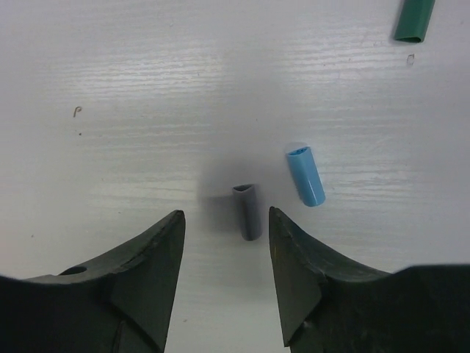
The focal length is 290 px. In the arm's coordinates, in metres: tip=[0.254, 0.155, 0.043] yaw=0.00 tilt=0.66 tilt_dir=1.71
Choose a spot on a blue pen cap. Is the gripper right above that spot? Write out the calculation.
Blue pen cap: at (304, 172)
Spot straight below the gripper: (231, 204)
Error right in the image ≈ 0.040 m
Error up in the image ≈ 0.020 m
Image right, in the arm's axes = (cos(yaw), sin(yaw)) = (cos(0.00), sin(0.00)) = (1.000, 0.000)
Image up, in the arm's axes = (-sin(yaw), cos(yaw)) = (0.000, 1.000)
Move = error right × image right + error up × image up = 0.040 × (1.000, 0.000) + 0.020 × (0.000, 1.000) = (0.040, 0.020) m
Goal = tip + move = (0.254, 0.155) + (0.040, 0.020) = (0.294, 0.175) m
Length of the move = √(0.040² + 0.020²) = 0.045 m
Lined up (within 0.02 m)? 0.045 ≥ 0.02, so no
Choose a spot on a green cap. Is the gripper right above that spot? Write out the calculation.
Green cap: at (416, 11)
Spot straight below the gripper: (231, 204)
Error right in the image ≈ 0.087 m
Error up in the image ≈ 0.095 m
Image right, in the arm's axes = (cos(yaw), sin(yaw)) = (cos(0.00), sin(0.00)) = (1.000, 0.000)
Image up, in the arm's axes = (-sin(yaw), cos(yaw)) = (0.000, 1.000)
Move = error right × image right + error up × image up = 0.087 × (1.000, 0.000) + 0.095 × (0.000, 1.000) = (0.087, 0.095) m
Goal = tip + move = (0.254, 0.155) + (0.087, 0.095) = (0.341, 0.250) m
Length of the move = √(0.087² + 0.095²) = 0.129 m
Lined up (within 0.02 m)? 0.129 ≥ 0.02, so no
